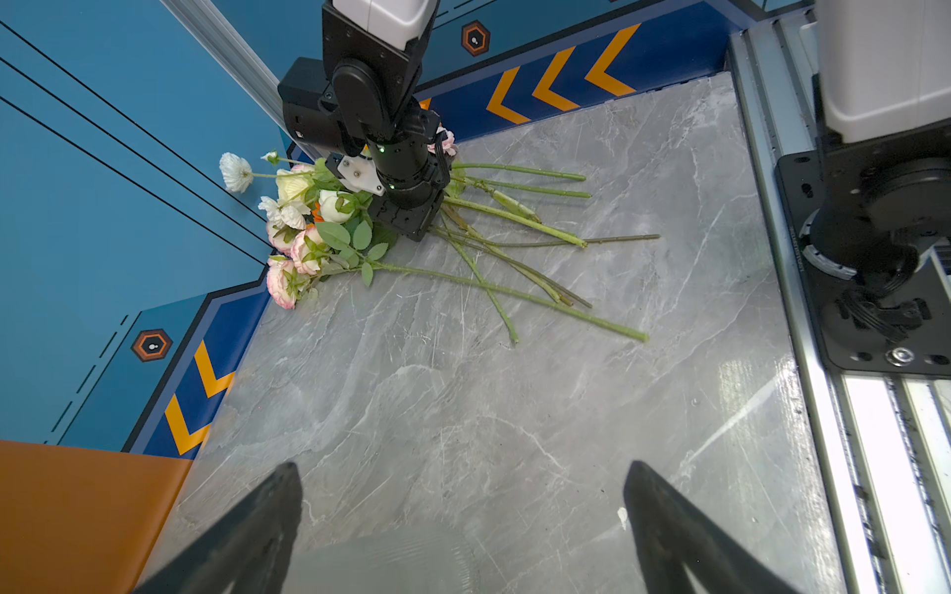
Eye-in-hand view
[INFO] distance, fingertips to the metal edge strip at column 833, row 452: 295 millimeters.
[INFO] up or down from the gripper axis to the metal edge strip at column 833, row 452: Down.
